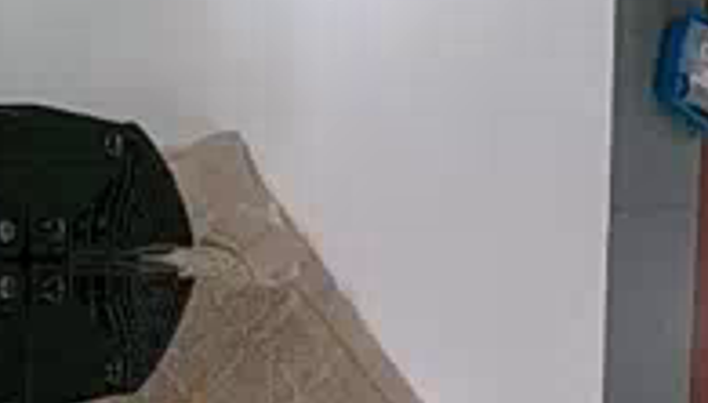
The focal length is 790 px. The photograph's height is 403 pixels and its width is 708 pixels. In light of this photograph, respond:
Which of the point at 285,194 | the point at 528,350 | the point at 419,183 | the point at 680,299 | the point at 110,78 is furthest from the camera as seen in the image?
the point at 680,299

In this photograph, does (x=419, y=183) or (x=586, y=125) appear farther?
(x=586, y=125)

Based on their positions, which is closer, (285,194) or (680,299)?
(285,194)

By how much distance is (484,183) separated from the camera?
0.369 meters

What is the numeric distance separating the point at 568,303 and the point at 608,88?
0.389 feet

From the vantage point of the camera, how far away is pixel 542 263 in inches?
15.59

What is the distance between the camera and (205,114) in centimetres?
28.7

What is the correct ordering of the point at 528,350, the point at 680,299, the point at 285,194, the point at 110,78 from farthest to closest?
the point at 680,299 → the point at 528,350 → the point at 285,194 → the point at 110,78

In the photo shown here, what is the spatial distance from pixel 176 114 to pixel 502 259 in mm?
175

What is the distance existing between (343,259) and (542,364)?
0.469 ft

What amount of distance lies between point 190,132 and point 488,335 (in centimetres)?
17.7

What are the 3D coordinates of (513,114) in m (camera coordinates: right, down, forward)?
(0.078, -0.042, 0.377)

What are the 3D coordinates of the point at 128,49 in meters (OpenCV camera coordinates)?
(-0.072, -0.049, 0.271)

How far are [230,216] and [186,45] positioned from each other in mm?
60

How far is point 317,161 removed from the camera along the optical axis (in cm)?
31.4

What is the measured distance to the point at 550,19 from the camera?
0.389m

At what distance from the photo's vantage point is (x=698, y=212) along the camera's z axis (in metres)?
1.976

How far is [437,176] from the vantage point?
1.153 ft

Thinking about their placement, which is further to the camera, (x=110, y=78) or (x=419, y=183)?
(x=419, y=183)

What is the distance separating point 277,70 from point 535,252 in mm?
168

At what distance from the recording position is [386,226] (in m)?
0.335

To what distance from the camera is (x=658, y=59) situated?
1.813 m

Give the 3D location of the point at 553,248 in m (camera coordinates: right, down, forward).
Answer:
(0.105, 0.025, 0.401)
